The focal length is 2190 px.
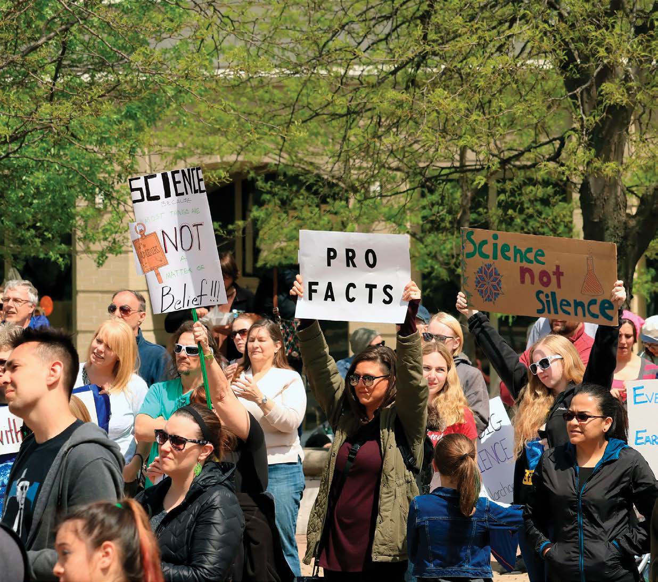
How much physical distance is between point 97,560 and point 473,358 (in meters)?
23.1

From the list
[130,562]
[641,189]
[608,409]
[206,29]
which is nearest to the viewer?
[130,562]

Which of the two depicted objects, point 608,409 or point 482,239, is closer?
point 608,409

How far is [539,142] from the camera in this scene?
23.6 metres

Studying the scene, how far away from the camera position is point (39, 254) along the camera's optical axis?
2684cm

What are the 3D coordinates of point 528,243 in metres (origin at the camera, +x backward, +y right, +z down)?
(-13.48, 1.23, -0.29)

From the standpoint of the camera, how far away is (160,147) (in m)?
28.1

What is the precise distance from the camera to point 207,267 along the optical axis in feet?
41.1

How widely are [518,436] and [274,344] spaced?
199cm

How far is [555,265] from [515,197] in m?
11.1

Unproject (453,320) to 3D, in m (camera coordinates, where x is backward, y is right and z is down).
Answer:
(-16.34, 0.93, 0.22)

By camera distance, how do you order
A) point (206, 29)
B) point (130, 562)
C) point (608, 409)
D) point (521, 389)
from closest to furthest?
1. point (130, 562)
2. point (608, 409)
3. point (521, 389)
4. point (206, 29)

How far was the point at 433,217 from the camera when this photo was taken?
84.3ft

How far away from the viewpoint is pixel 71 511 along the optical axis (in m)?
6.84

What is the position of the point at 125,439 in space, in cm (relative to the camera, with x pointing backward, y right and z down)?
(-1401, -130, 95)

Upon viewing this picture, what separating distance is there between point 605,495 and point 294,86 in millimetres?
17357

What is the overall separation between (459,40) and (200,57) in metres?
2.31

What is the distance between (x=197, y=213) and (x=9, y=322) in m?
3.86

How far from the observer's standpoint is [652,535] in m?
8.94

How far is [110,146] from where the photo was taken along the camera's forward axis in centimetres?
2150

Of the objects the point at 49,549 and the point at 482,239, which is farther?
the point at 482,239

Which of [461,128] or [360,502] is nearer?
[360,502]

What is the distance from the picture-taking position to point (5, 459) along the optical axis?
11.9 meters
